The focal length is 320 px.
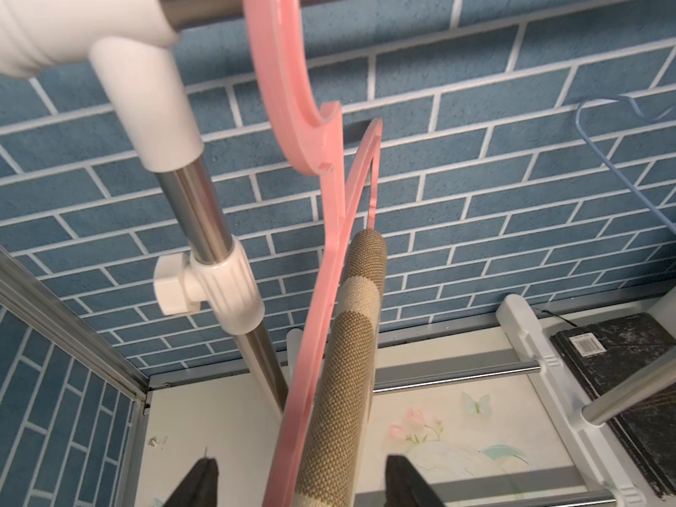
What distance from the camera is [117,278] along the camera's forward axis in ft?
1.281

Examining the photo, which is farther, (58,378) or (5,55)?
(58,378)

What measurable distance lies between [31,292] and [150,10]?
44.2 centimetres

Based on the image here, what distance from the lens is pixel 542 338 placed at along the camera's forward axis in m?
0.520

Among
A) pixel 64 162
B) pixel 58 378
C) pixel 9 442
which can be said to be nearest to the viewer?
pixel 64 162

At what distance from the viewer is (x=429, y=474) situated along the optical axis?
0.440 meters

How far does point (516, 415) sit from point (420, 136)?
15.86 inches

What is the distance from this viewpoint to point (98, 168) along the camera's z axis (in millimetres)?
295

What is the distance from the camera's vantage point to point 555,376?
1.589 ft

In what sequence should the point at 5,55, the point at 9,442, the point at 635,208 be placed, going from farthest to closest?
the point at 635,208 → the point at 9,442 → the point at 5,55

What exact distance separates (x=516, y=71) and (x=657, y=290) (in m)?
0.526

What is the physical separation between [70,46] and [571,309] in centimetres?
72.8

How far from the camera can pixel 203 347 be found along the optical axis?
21.02 inches

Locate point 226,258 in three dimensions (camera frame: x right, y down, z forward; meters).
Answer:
(-0.053, 0.003, 0.144)

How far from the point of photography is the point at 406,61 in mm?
297

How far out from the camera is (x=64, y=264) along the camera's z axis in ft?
1.173

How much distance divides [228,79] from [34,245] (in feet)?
0.945

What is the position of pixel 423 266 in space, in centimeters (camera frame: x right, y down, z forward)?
(12.0, 2.1, 48.8)

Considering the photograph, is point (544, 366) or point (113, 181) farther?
point (544, 366)

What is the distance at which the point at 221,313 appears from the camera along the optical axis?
0.161 metres

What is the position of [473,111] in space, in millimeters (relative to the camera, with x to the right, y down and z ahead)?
(127, -127, 341)

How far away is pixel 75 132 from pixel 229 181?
0.138 m

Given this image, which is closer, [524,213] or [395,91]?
[395,91]
